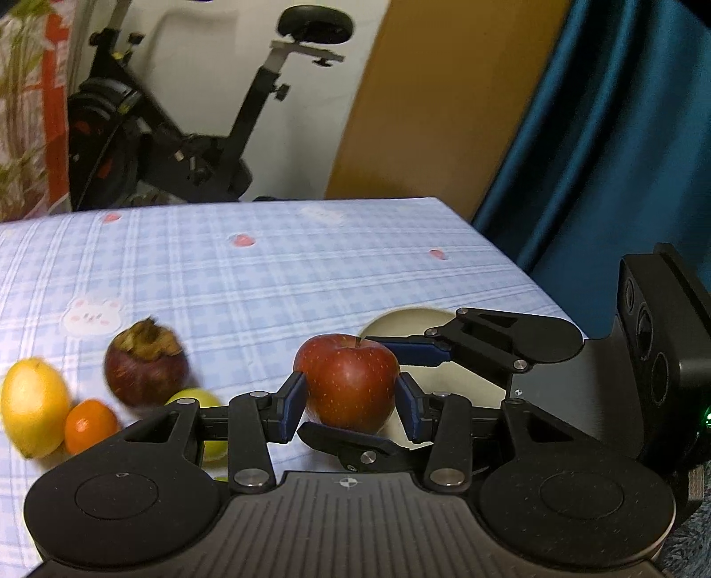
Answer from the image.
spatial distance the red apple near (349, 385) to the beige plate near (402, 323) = 15.5 centimeters
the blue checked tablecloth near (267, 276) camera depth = 31.8 centimeters
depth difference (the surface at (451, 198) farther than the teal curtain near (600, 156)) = 23.6 centimeters
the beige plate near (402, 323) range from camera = 29.2 centimeters
